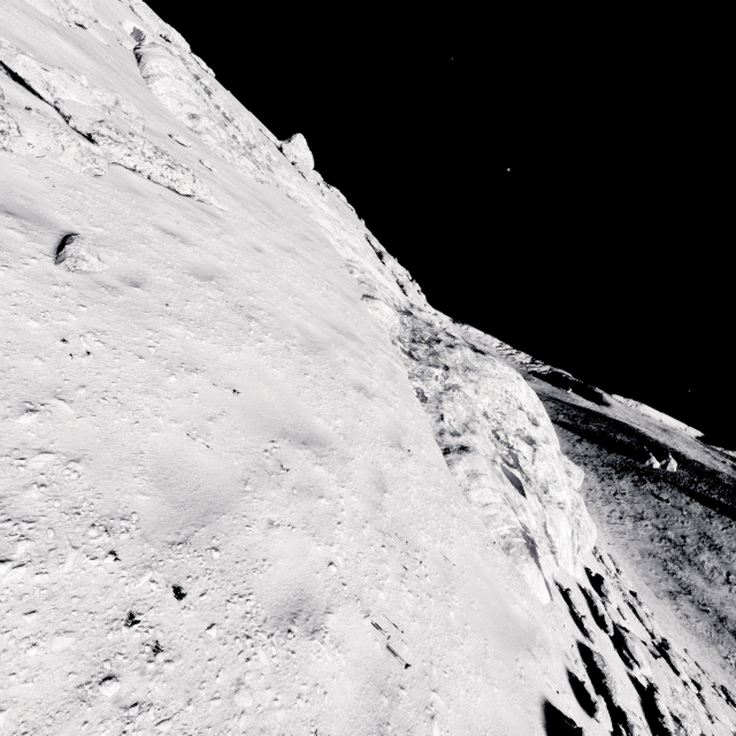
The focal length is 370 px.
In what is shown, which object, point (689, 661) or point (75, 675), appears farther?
point (689, 661)

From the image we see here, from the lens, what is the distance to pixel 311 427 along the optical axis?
5008 mm

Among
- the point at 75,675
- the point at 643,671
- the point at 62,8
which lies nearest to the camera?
the point at 75,675

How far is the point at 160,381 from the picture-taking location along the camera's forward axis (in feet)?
12.7

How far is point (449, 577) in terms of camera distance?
5004 millimetres

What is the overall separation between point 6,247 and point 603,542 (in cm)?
4053

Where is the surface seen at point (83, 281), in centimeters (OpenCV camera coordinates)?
(-322, -98, 417)

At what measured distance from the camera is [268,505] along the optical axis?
364cm

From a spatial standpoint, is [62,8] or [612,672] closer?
[612,672]

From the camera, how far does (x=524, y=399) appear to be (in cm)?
1232

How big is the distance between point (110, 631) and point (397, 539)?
3.20m

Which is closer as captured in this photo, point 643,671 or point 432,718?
point 432,718

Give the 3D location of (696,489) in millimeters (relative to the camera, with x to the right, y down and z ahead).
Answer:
(50102, 18514, 56156)

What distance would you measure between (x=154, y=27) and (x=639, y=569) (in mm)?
51786

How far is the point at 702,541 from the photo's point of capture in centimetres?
4431

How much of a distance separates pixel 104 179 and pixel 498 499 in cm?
928

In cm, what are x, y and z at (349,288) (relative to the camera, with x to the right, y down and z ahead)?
(-60, -253, 1165)

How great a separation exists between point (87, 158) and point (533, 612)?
1025cm

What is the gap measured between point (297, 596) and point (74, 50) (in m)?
14.4

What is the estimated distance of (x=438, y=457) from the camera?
24.8 ft

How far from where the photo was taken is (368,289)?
13.0 meters

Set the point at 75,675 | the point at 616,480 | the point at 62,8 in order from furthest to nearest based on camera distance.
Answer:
the point at 616,480, the point at 62,8, the point at 75,675

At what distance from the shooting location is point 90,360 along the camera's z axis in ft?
11.5
